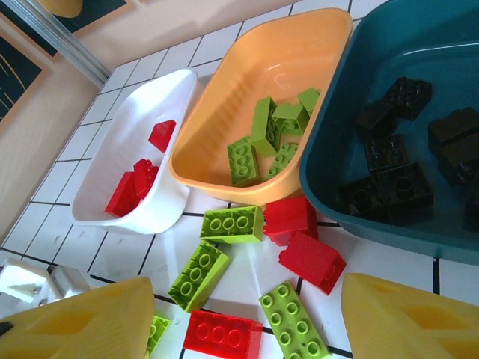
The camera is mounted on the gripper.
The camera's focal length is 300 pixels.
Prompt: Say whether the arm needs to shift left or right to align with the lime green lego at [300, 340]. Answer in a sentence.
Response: The side of the gripper that the lime green lego at [300, 340] is on is the right.

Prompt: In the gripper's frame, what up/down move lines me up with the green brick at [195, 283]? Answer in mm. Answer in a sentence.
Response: For the arm to point straight at the green brick at [195, 283], its up/down shift in the gripper's own frame is 146 mm down.

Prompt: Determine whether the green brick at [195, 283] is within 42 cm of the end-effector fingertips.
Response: Yes

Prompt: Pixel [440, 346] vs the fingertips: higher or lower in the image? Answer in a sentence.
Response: Pixel [440, 346] is lower in the image.

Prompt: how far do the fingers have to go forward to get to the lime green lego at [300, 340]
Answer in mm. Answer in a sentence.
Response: The approach-axis offset between the TCP and the lime green lego at [300, 340] is 78 mm.

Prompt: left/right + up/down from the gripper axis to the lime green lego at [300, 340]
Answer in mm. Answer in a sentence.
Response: To line the gripper up with the lime green lego at [300, 340] in its own frame, it should move 44 mm to the right and 135 mm down.

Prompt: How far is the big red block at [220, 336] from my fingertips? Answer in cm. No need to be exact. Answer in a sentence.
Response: The big red block at [220, 336] sits 18 cm from the gripper's fingertips.

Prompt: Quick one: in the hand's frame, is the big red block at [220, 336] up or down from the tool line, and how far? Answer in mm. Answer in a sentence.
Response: The up/down offset of the big red block at [220, 336] from the tool axis, in the gripper's frame, is 151 mm down.

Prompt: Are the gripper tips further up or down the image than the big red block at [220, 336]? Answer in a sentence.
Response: In the image, the gripper tips appear further up.

